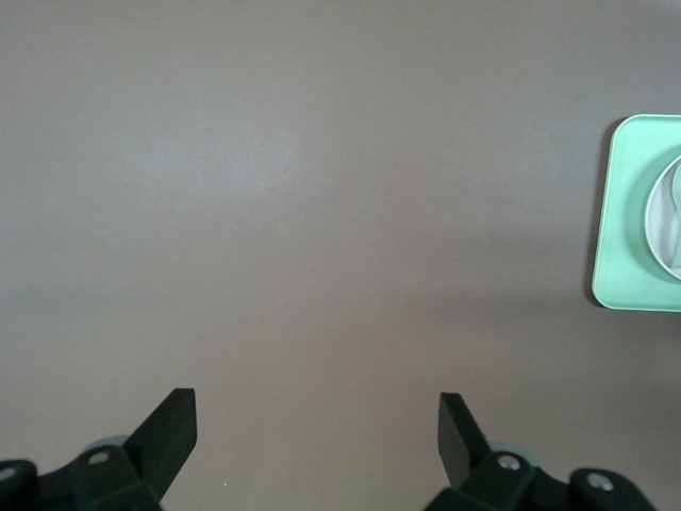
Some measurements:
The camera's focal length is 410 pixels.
**Distance, the tray at 623,213 to the surface at 550,223, in cm? No need to be exact. Tell me briefly.**
About 10 centimeters.

**depth of the surface at 587,215
Give it in cm. No need to be exact. Tell me briefly.**
Estimated at 57 centimeters.

**Along the viewing direction, how far away is the tray at 623,213, in cm? No need to be exact. Tell me briefly.**
Roughly 57 centimeters.

